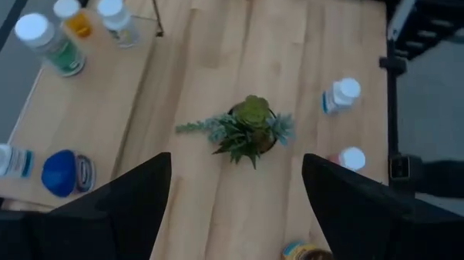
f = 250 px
How far above or below the gripper's pointing line is the green-labelled bottle at (50, 42) in the wrist camera image in centimeters? Leave out the unit. Count down as positive.
-4.3
Tell me how far into the scene the green-labelled bottle at (50, 42) sits, measured from the camera. In centimeters, please. Leave out the unit.
40.3
The gripper needs to line up with the green-labelled bottle at (50, 42); what side-to-side move does that take in centimeters? Leave out the unit. Positive means left.
28.7
